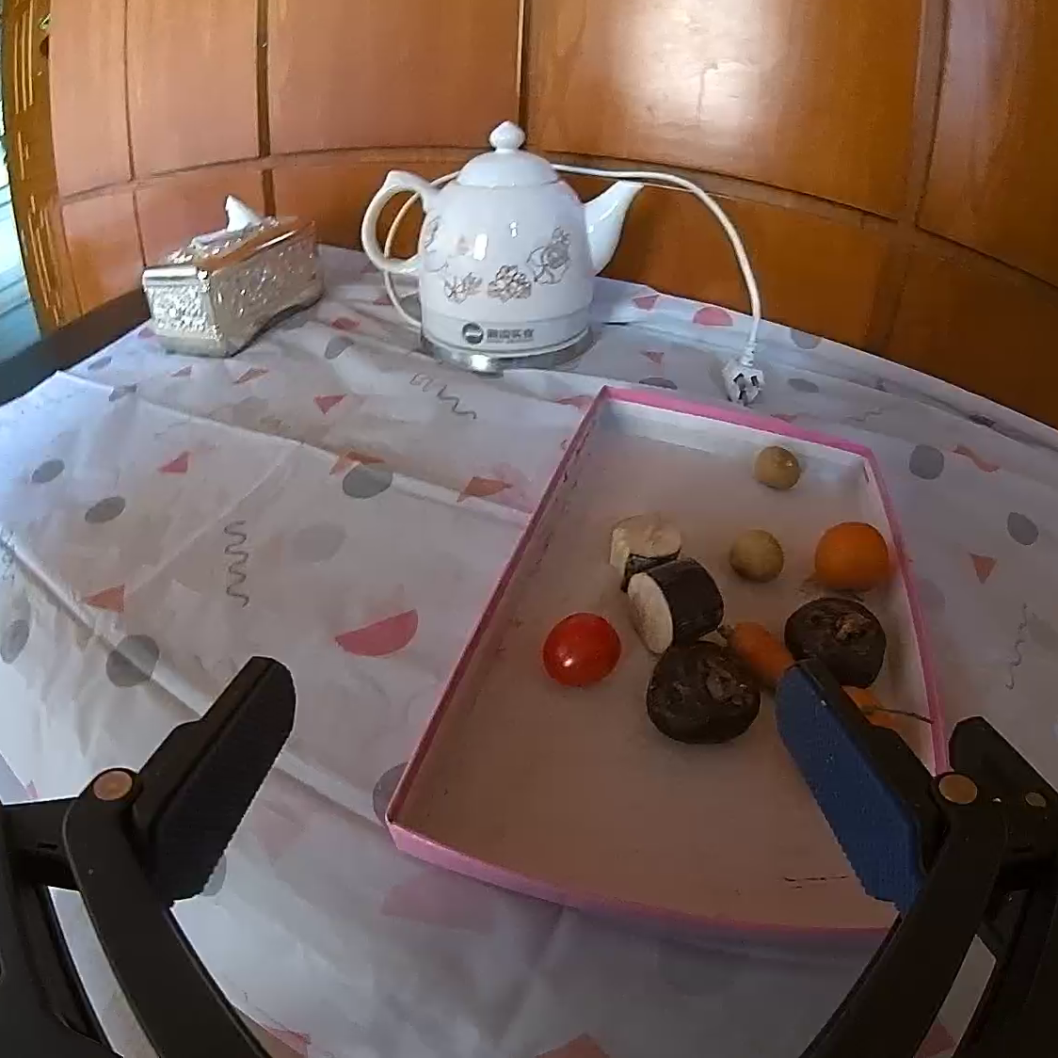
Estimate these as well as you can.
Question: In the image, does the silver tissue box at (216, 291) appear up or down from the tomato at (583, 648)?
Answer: up

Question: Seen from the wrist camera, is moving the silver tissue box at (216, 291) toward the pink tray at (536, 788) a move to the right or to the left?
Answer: right

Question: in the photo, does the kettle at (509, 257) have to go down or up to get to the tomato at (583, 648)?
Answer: down

